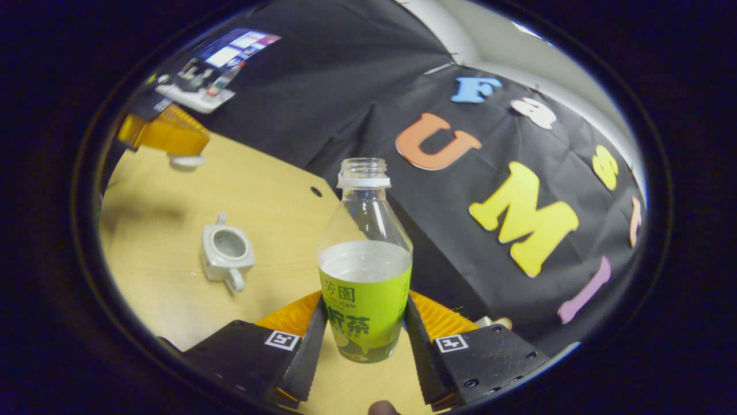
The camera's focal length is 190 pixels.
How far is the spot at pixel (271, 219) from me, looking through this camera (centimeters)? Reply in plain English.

Measured from the camera, the spot at pixel (271, 219) is 39.7 centimeters away.

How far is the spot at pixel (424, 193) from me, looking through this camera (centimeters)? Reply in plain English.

Measured from the camera, the spot at pixel (424, 193) is 62.4 centimeters away.

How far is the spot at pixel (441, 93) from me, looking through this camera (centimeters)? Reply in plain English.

Measured from the camera, the spot at pixel (441, 93) is 73.5 centimeters away.

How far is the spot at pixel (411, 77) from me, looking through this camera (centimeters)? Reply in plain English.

Measured from the camera, the spot at pixel (411, 77) is 81.9 centimeters away.

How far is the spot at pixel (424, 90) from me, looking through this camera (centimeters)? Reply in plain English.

Measured from the camera, the spot at pixel (424, 90) is 78.7 centimeters away.

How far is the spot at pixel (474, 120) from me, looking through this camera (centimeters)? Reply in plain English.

Measured from the camera, the spot at pixel (474, 120) is 62.2 centimeters away.

